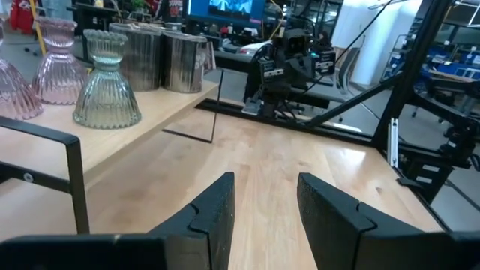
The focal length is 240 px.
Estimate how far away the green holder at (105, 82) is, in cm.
24.7
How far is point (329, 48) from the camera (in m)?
0.580
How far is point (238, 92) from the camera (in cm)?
113.3
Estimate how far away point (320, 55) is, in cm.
58.1
